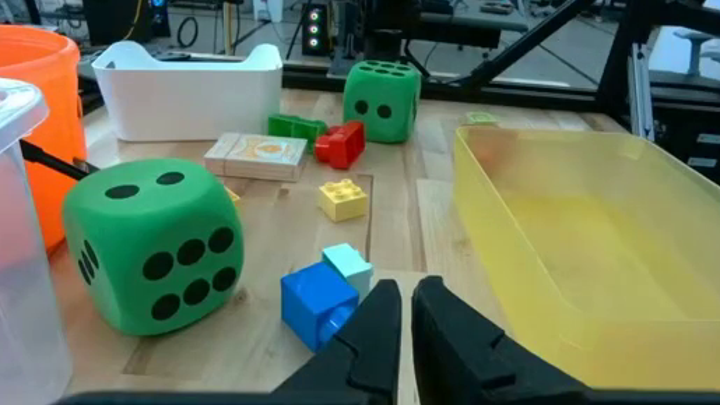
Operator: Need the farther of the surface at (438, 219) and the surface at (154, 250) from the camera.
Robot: The surface at (438, 219).
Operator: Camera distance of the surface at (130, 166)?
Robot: 27.7 cm.
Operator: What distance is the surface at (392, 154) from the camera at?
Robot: 52.1 cm.
